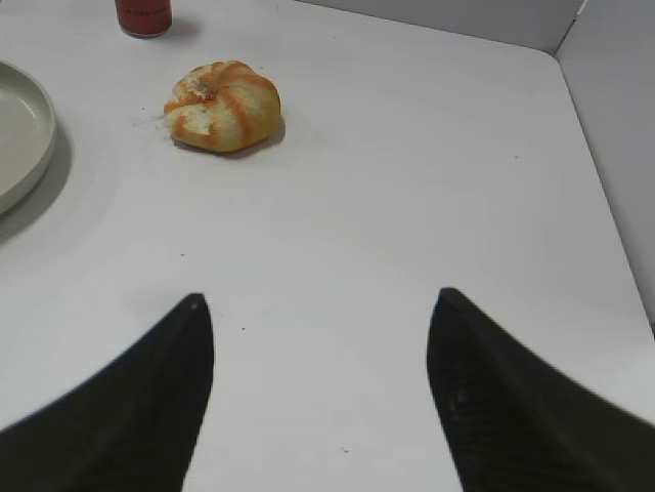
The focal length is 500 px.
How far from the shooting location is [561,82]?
22.78 inches

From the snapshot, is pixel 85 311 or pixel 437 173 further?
pixel 437 173

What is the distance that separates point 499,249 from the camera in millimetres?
401

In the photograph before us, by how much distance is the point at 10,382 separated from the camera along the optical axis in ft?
1.019

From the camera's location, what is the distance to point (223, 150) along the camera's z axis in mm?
434

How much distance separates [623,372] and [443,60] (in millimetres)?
383

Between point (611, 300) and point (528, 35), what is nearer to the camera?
point (611, 300)

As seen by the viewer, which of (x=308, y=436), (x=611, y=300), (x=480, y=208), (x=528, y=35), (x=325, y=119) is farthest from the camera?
(x=528, y=35)

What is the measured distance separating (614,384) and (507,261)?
109 mm

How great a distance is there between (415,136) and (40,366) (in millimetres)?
357

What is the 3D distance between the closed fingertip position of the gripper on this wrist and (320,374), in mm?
215

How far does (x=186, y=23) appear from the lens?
579 mm

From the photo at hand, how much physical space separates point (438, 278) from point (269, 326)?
0.131 metres

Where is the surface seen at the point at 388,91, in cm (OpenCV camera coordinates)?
(6.2, -14.3, 53.1)

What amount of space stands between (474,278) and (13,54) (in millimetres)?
501

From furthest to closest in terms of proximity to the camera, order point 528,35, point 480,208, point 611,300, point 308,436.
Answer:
point 528,35
point 480,208
point 611,300
point 308,436

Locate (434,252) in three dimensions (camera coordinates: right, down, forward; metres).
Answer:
(0.082, 0.020, 0.393)

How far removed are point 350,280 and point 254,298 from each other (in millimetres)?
71

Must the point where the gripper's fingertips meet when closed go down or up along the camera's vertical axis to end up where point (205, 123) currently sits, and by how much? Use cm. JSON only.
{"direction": "up", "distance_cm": 11.2}

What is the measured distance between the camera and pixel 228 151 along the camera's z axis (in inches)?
17.19

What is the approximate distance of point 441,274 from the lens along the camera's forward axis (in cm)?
38.0

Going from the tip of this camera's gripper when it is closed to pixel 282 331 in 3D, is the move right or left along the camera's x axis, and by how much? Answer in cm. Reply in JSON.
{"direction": "left", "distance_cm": 3.1}

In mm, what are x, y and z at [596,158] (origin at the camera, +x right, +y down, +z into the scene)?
(259, -67, 493)

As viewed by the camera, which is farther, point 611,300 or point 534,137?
point 534,137

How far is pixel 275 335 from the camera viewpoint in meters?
0.339

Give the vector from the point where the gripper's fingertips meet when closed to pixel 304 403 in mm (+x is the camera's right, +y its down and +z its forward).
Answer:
(-15, 84, 192)

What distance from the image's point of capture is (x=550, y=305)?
1.210 feet
